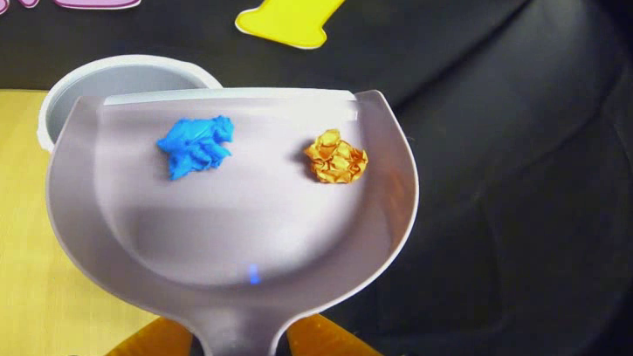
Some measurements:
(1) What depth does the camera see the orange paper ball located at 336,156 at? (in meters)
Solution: about 0.182 metres
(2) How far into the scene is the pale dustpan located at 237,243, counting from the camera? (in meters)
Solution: about 0.160 metres
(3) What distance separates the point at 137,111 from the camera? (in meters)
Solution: about 0.161 metres
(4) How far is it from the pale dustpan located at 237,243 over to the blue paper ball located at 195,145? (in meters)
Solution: about 0.075 metres
